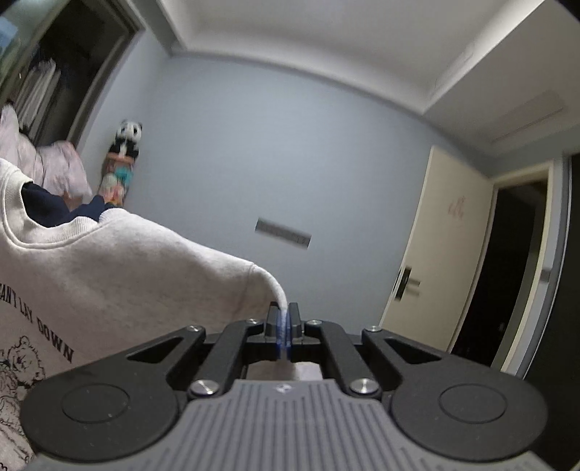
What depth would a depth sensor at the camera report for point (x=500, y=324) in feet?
7.3 feet
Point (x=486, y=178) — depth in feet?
6.9 feet
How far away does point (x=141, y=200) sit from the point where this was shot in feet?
6.6 feet
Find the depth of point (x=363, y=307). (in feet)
6.8 feet
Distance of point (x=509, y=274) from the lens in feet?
7.2 feet
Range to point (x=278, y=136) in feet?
6.8 feet
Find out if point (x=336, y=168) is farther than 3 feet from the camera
Yes
